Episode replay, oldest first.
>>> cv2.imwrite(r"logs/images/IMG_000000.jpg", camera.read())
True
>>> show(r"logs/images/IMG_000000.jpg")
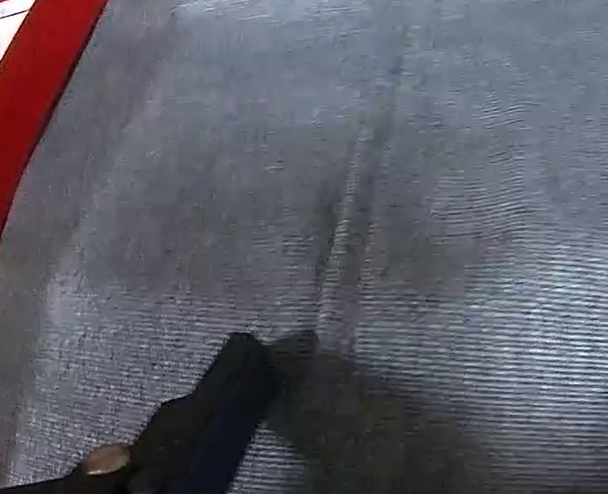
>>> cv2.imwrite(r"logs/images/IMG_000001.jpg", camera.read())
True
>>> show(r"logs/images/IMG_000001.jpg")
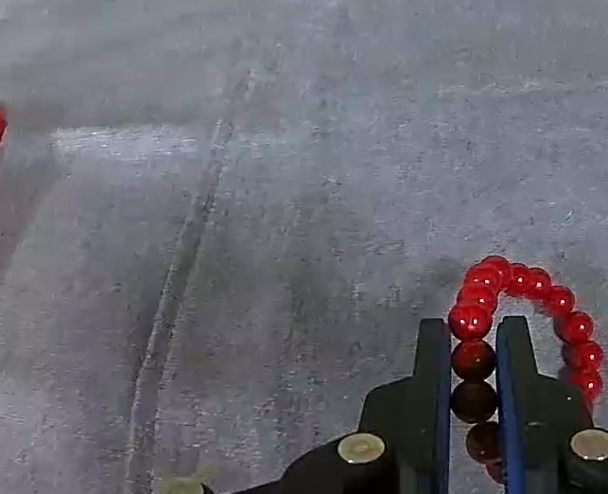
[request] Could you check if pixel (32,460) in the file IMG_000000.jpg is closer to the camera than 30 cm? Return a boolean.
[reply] true
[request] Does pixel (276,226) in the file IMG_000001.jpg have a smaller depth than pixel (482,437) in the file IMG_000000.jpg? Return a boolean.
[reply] false
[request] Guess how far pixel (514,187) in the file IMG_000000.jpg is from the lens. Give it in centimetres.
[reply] 13.4
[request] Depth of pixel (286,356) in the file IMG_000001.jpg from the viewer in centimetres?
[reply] 17.9
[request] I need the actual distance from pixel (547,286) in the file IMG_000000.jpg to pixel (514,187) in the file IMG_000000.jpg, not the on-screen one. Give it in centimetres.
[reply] 2.8
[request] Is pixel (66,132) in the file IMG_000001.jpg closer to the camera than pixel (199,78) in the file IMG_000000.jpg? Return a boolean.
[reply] false
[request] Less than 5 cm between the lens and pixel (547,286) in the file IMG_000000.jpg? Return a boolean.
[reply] false
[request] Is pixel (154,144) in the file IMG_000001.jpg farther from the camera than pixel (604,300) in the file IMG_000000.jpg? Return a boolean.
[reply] true
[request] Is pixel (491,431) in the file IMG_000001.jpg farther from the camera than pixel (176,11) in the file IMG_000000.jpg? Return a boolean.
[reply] false
